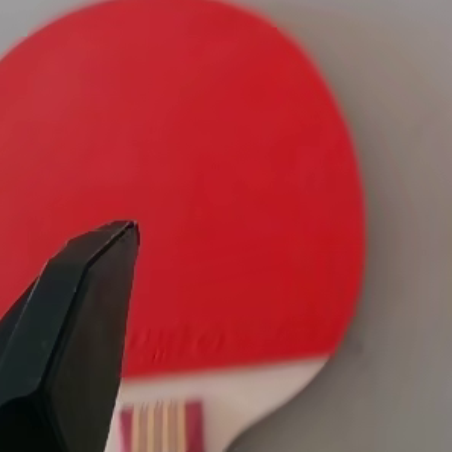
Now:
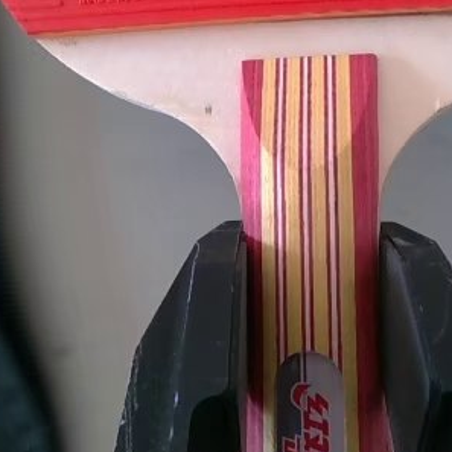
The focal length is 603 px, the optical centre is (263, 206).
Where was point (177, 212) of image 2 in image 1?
out of view
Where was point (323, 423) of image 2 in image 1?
out of view
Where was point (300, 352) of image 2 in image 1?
out of view
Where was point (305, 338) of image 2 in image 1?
out of view
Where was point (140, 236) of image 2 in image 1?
out of view
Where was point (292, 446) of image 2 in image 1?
out of view
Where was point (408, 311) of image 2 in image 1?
on the gripper
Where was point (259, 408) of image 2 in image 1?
out of view
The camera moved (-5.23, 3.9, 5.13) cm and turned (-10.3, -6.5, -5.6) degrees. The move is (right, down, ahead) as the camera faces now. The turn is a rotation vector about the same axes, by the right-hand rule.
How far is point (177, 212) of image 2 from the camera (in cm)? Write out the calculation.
In image 1: out of view, so can't triangulate
Depth ≈ 16.3 cm
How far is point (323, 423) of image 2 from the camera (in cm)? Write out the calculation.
In image 1: out of view, so can't triangulate
Depth ≈ 10.3 cm
